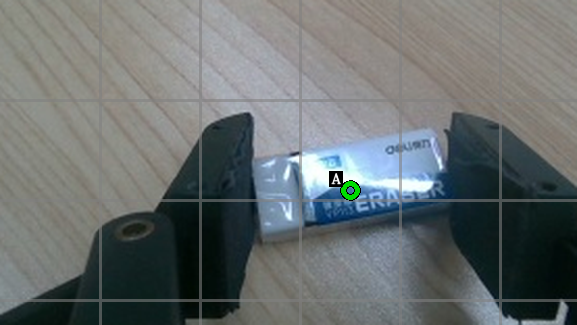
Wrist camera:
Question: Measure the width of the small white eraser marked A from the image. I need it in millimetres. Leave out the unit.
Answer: 15

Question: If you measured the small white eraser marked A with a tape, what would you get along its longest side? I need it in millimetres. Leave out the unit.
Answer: 37

